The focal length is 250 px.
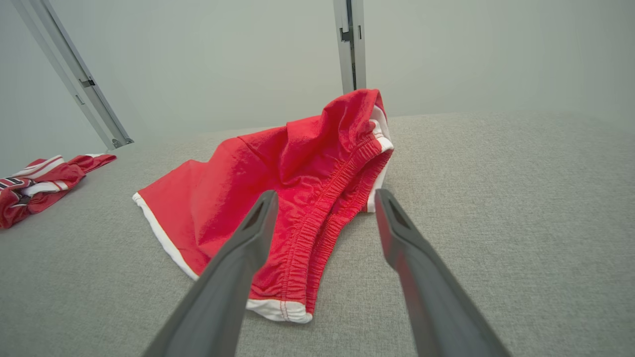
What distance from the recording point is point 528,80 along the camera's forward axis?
68.8cm

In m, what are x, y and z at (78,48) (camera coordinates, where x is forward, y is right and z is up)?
(0.847, -0.875, 0.473)

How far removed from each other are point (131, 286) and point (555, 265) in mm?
384

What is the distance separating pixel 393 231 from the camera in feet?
0.281

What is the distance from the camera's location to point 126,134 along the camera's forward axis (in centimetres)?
104.6

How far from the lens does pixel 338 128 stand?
247 millimetres

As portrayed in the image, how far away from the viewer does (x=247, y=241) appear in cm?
8.0

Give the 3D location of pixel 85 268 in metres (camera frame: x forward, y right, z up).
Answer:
(0.270, -0.268, -0.105)

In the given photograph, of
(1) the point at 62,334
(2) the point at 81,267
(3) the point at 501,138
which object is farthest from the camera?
(3) the point at 501,138

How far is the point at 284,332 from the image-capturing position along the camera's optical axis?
0.188 m

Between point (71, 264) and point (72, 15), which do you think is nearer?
point (71, 264)

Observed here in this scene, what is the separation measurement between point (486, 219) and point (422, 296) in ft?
0.699

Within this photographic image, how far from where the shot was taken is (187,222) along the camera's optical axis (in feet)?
0.913

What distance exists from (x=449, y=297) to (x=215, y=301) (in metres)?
0.059

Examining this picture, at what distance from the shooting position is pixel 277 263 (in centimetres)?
19.1

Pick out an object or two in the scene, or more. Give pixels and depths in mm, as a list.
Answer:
- shorts (278, 183): 265 mm

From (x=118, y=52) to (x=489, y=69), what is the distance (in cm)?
121.9

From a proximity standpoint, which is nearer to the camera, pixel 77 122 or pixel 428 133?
pixel 428 133
